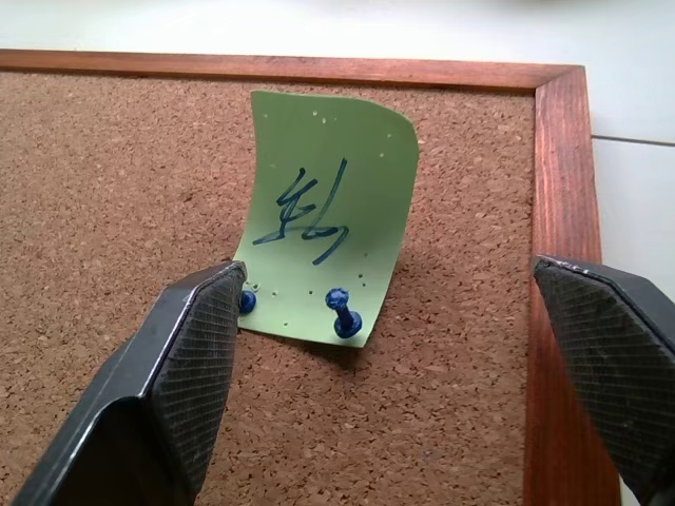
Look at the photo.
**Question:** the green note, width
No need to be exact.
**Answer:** 2 inches

